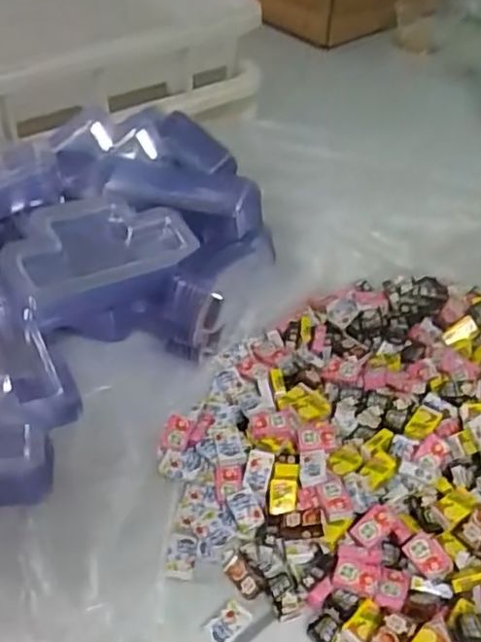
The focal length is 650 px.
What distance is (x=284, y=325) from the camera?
0.529 metres

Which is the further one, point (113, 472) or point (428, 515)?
point (113, 472)

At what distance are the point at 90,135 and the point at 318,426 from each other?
1.089ft

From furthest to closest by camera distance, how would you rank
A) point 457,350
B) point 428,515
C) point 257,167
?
point 257,167, point 457,350, point 428,515

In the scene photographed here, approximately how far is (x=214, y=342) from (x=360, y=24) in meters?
0.753

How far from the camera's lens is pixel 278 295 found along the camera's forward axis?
549mm

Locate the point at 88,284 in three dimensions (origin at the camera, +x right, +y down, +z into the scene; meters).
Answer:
(-0.106, -0.023, 0.469)

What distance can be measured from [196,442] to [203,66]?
471 mm

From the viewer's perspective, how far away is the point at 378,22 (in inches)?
42.93

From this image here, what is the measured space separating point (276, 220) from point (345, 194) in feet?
0.221

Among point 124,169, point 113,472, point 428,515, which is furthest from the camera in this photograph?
point 124,169

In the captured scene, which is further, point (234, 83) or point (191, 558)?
point (234, 83)

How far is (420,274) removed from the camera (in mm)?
560

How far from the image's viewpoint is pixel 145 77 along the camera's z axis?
70.9 cm

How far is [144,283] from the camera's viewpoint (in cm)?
49.4

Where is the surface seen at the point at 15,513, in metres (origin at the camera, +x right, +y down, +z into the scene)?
(-0.145, 0.124, 0.407)

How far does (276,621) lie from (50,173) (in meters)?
0.393

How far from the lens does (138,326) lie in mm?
541

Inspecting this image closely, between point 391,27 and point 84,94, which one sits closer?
point 84,94

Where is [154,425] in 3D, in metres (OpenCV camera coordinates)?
(-0.061, 0.074, 0.452)

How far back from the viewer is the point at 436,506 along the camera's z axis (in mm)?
377

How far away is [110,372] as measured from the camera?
49.0 centimetres

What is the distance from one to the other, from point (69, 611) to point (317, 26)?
93.3 cm
